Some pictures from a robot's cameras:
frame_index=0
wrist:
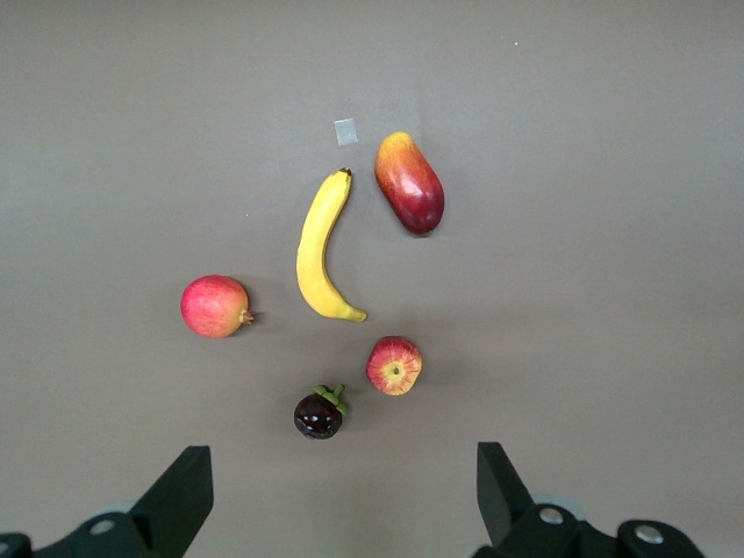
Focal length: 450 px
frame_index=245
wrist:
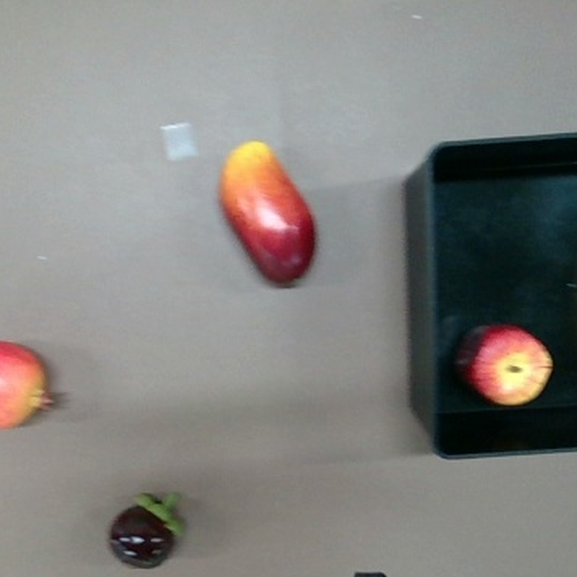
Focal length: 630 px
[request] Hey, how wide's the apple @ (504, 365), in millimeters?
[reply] Approx. 72 millimeters.
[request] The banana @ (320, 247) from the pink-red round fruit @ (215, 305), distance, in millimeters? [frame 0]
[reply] Approx. 139 millimeters.
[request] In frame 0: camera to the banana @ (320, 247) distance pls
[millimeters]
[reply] Approx. 545 millimeters.
